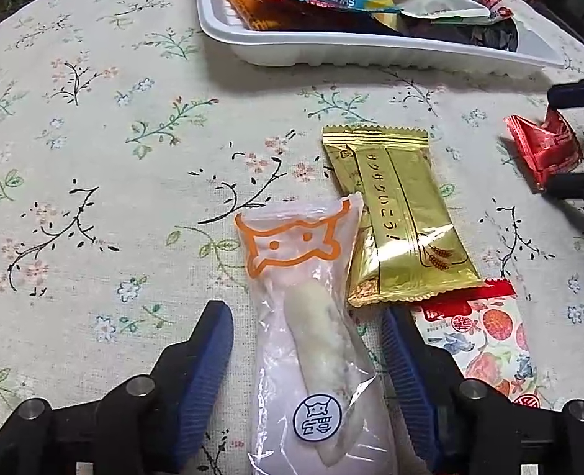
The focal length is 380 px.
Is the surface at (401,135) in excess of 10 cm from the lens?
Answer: Yes
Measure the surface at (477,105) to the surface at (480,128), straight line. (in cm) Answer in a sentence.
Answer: In the real scene, the surface at (477,105) and the surface at (480,128) are separated by 2.5 cm, point to point.
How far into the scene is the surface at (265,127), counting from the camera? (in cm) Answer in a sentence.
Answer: The z-distance from the camera to the surface at (265,127) is 17.4 cm.
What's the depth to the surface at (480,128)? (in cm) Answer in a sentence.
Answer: The photo places the surface at (480,128) at a depth of 19.4 cm.
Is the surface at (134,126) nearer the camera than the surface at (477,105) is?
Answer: Yes
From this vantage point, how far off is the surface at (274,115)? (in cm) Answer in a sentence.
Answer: The photo places the surface at (274,115) at a depth of 18.0 cm.
